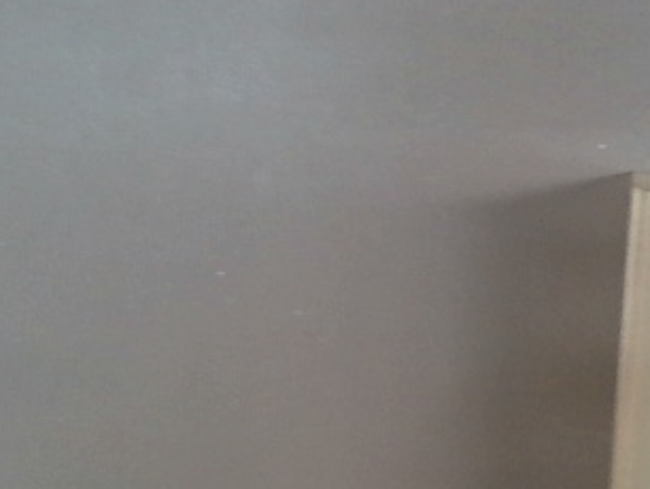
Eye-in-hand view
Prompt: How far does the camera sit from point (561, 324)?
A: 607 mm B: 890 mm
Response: A

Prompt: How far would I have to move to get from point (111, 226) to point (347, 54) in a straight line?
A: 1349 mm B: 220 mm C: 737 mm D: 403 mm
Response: B

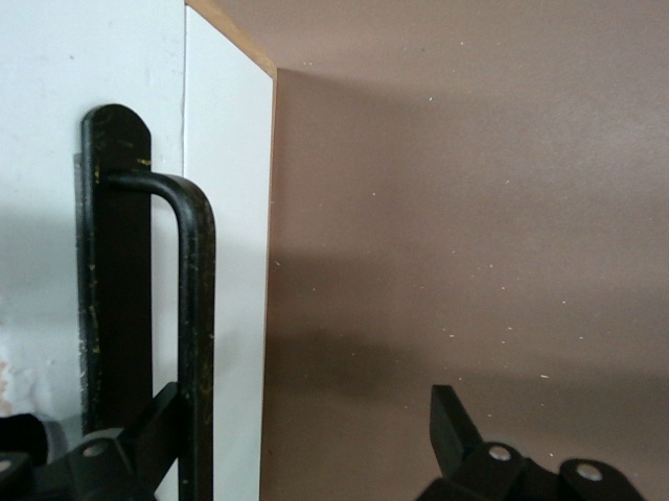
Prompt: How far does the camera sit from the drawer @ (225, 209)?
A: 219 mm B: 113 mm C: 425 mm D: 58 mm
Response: A

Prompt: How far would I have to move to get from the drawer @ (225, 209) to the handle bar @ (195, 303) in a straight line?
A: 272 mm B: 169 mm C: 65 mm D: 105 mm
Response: D

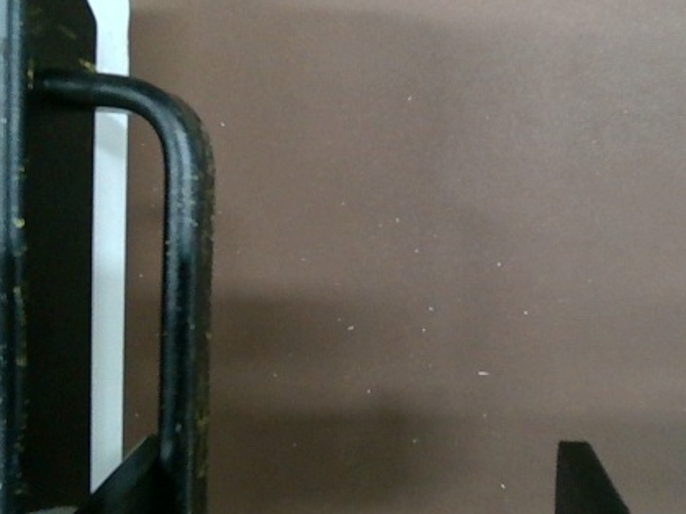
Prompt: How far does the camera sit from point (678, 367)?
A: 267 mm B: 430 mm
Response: A

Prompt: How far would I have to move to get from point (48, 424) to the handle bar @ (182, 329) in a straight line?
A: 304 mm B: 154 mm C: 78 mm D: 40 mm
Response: D

